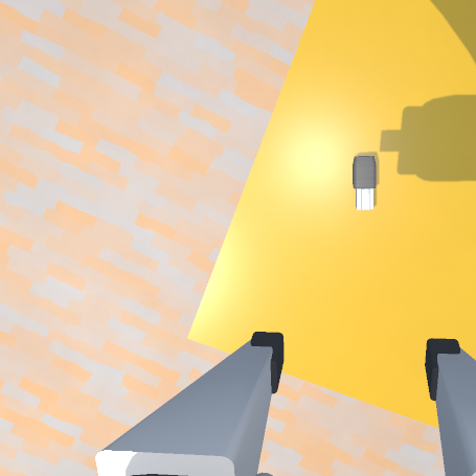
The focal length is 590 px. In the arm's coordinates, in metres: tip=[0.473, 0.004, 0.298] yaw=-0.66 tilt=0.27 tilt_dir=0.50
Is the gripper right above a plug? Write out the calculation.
Plug: at (364, 181)
Where the gripper would land: (320, 237)
Offset right in the image ≈ 0.029 m
Offset up in the image ≈ 0.040 m
Image right, in the arm's axes = (cos(yaw), sin(yaw)) = (cos(-0.66), sin(-0.66)) = (0.790, -0.613)
Image up, in the arm's axes = (-sin(yaw), cos(yaw)) = (0.613, 0.790)
Move = offset right × image right + offset up × image up = 0.029 × (0.790, -0.613) + 0.040 × (0.613, 0.790) = (0.047, 0.014) m
Target = tip + move = (0.473, 0.004) + (0.047, 0.014) = (0.520, 0.018) m
Length of the move = √(0.047² + 0.014²) = 0.049 m
Lined up (within 0.02 m)? 0.049 ≥ 0.02, so no
